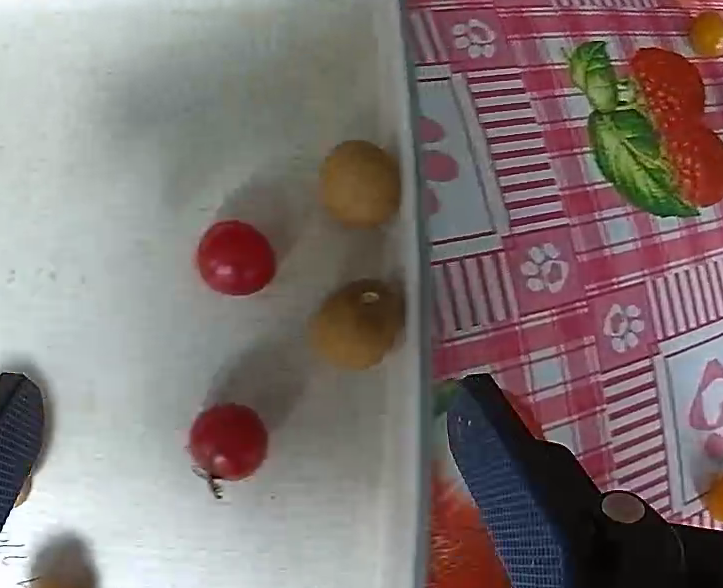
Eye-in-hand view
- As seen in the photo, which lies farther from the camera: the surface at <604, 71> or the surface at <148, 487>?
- The surface at <604, 71> is more distant.
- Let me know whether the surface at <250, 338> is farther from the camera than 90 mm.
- yes
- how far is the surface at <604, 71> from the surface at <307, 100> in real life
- Roughly 134 mm in a straight line.
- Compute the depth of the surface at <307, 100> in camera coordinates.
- Depth: 208 mm.
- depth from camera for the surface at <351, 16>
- Estimated at 217 mm.
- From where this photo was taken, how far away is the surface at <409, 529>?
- Roughly 168 mm from the viewpoint.
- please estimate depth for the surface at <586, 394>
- The depth is 217 mm.
